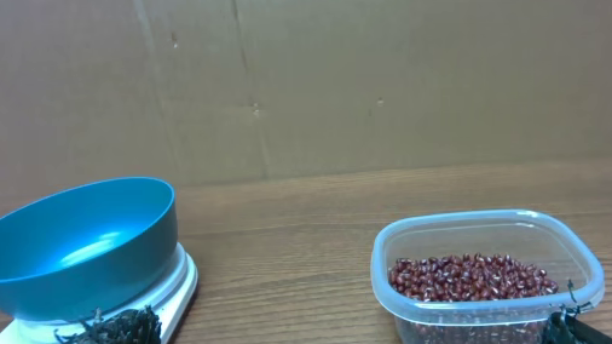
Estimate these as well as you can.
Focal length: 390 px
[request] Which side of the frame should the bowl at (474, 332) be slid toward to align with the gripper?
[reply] Left.
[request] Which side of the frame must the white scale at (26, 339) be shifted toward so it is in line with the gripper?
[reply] Right.
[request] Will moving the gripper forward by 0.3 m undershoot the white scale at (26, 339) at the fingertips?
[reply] Nope.
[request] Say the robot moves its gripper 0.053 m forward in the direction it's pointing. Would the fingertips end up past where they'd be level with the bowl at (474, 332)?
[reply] Nope.
